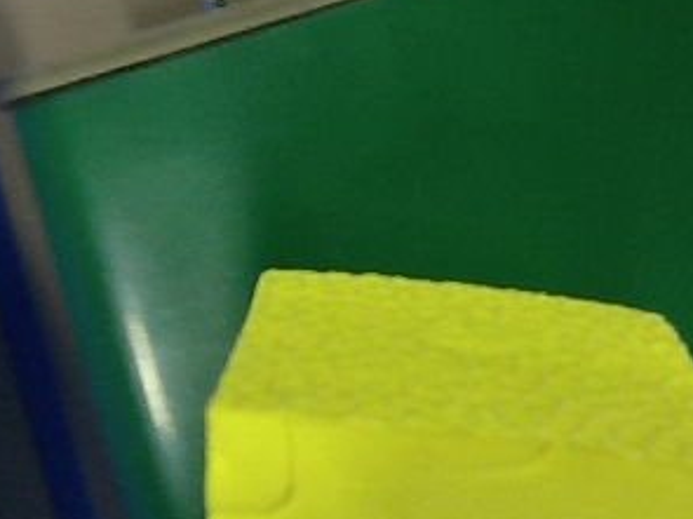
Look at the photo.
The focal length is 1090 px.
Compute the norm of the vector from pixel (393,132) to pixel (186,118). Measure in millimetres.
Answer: I'd say 39 mm.
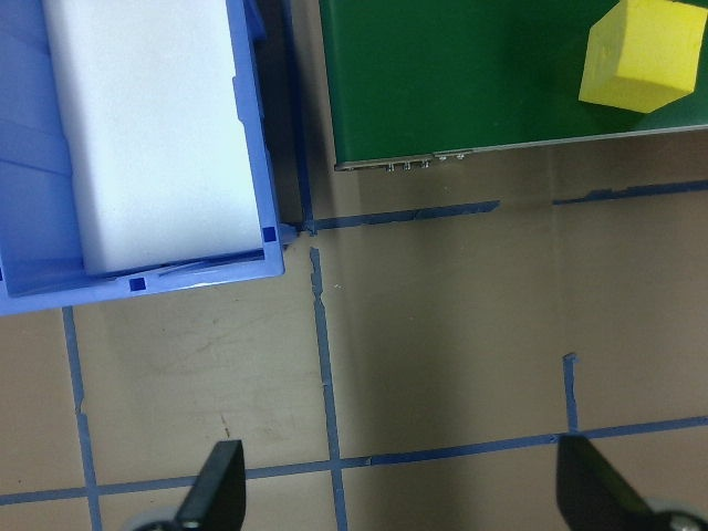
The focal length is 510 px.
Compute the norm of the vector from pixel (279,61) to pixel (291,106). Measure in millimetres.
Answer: I'd say 43 mm.
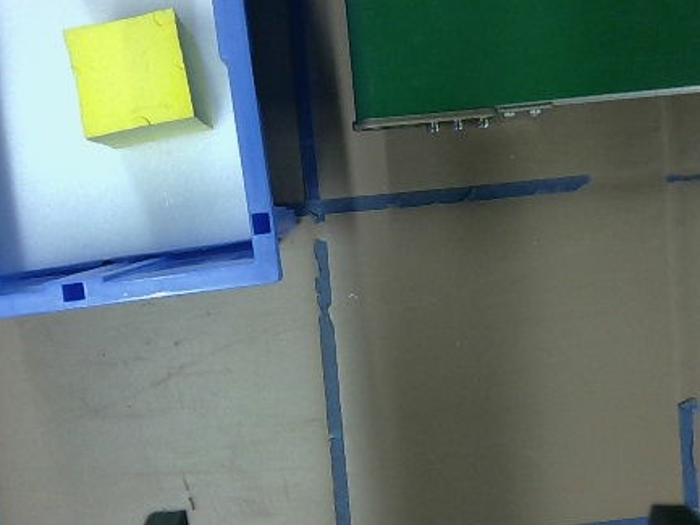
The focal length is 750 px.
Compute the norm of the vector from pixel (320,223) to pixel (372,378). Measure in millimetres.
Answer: I'd say 110 mm.
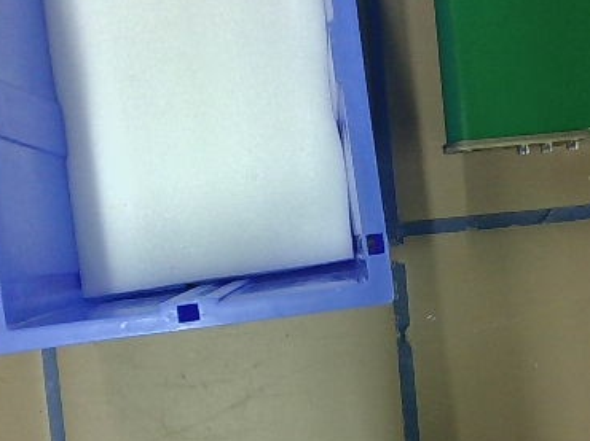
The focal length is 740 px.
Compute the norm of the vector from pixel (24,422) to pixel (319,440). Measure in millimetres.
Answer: I'd say 202 mm.
